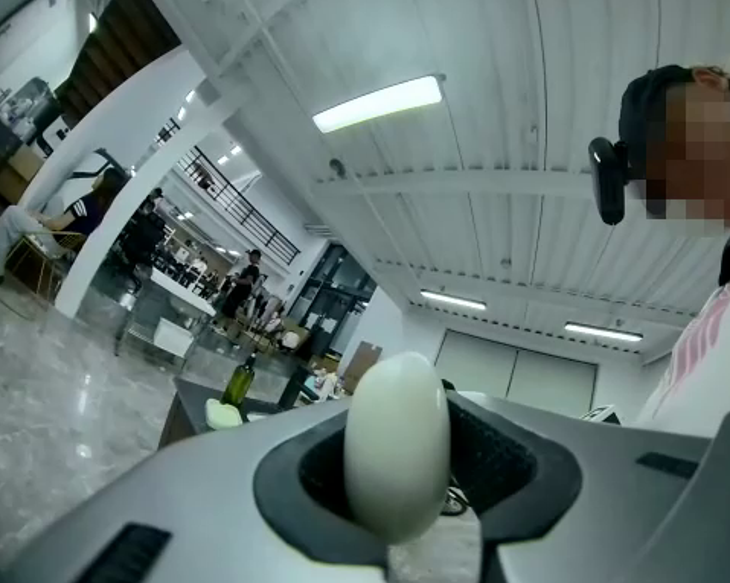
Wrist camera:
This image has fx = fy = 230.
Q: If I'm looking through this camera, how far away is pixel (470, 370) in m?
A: 4.56 m
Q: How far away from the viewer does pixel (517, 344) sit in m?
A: 4.14 m
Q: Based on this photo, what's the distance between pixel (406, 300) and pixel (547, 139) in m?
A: 4.69 m
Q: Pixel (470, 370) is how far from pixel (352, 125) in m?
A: 4.92 m
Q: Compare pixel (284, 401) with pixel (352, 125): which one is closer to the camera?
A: Pixel (284, 401)
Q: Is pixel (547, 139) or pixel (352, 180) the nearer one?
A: Pixel (547, 139)
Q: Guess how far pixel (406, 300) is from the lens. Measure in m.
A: 5.62 m
